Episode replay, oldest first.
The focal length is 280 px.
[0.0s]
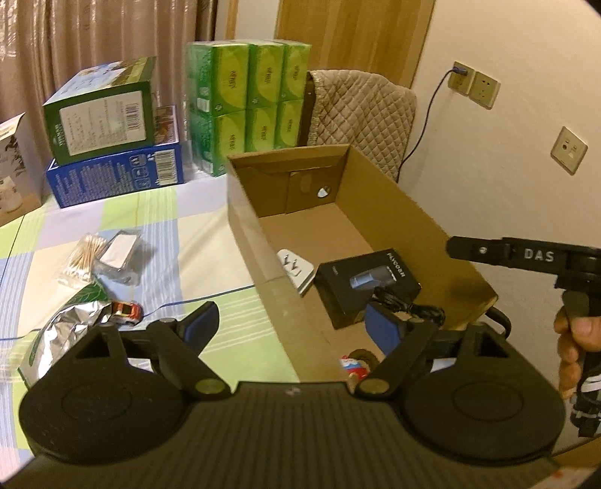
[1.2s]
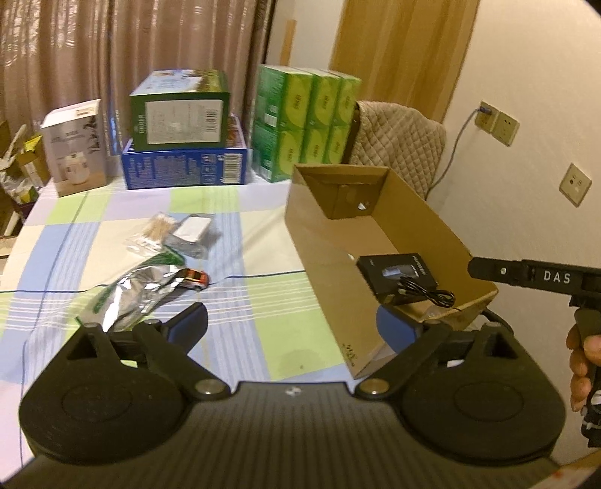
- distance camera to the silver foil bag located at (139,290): 14 in
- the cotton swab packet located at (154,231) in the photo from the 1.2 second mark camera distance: 18 in
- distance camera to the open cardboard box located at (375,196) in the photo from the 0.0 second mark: 17 in
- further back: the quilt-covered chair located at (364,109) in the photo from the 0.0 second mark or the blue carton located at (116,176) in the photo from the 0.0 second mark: The quilt-covered chair
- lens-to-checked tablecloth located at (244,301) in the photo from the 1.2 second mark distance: 16 in
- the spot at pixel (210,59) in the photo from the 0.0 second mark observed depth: 15 in
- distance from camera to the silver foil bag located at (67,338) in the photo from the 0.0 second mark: 10 in
